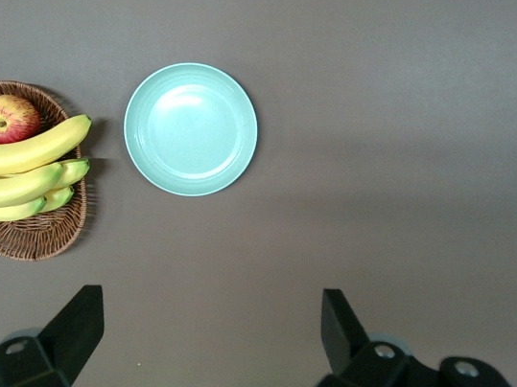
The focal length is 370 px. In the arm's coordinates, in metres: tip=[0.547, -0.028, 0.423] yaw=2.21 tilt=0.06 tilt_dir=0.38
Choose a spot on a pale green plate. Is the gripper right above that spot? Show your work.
Pale green plate: at (190, 129)
Spot straight below the gripper: (234, 171)
Offset right in the image ≈ -0.066 m
Offset up in the image ≈ 0.064 m
Image right, in the arm's axes = (cos(yaw), sin(yaw)) = (cos(2.21), sin(2.21)) = (-0.597, 0.803)
Image up, in the arm's axes = (-sin(yaw), cos(yaw)) = (-0.803, -0.597)
Move = offset right × image right + offset up × image up = -0.066 × (-0.597, 0.803) + 0.064 × (-0.803, -0.597) = (-0.012, -0.091) m
New position = tip + move = (0.547, -0.028) + (-0.012, -0.091) = (0.535, -0.119) m
Length of the move = √((-0.012)² + (-0.091)²) = 0.092 m
Lined up (within 0.02 m)? 0.092 ≥ 0.02, so no
